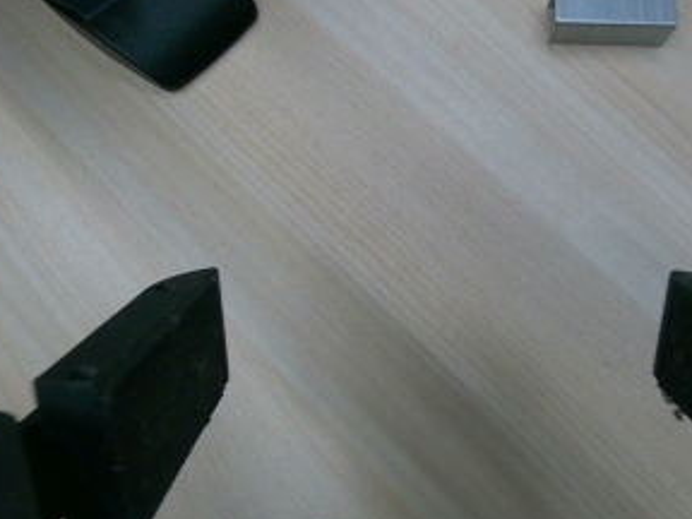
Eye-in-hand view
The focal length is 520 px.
### how far apart the spot at (505, 114) and the spot at (647, 277)
Report lengths in centimetres. Reply in plain English.
Straight-line distance, the spot at (505, 114) to the spot at (647, 277): 6.1 cm.

### Which is closer to the camera if you compare the spot at (22, 10) and the spot at (551, 176)? Answer in a sentence.
Measured from the camera, the closer of the spot at (22, 10) and the spot at (551, 176) is the spot at (551, 176).

### For this image, determine the depth of the spot at (505, 114). Report lengths in centimetres. Answer in a sentence.
From the viewpoint of this photo, the spot at (505, 114) is 14.9 cm away.

### Taking depth into account, what's the distance between the spot at (551, 176) and the spot at (123, 162)? Report lengths in centimetres. Answer in a sentence.
The Euclidean distance from the spot at (551, 176) to the spot at (123, 162) measures 12.6 cm.

### farther from camera: the spot at (474, 327) than the spot at (123, 162)? (yes/no)
No

